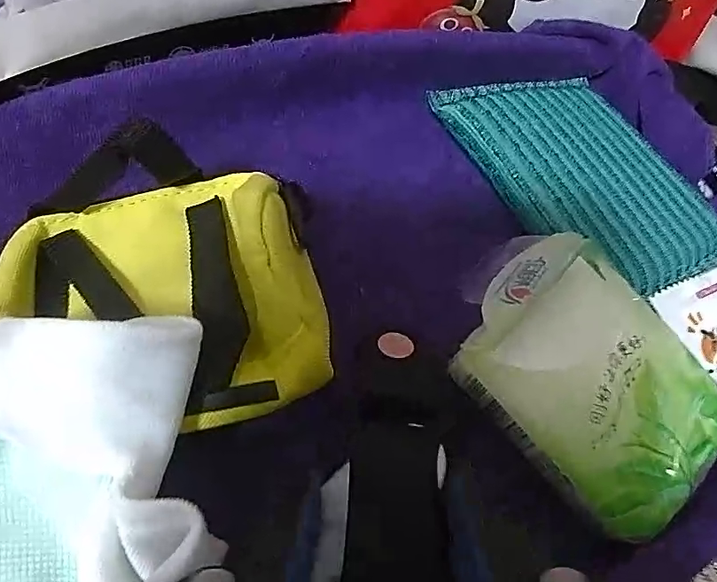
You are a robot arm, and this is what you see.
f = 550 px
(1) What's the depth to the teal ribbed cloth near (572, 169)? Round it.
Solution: I'd estimate 19 cm.
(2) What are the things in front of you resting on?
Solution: A purple fabric
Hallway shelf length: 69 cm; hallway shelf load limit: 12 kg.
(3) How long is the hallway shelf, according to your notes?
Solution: 69 cm
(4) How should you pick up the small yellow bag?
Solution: Grip it by the black loop handle at its top and lift gently.
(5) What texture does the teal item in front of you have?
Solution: Ribbed, with raised parallel lines
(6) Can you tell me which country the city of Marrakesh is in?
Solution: Morocco
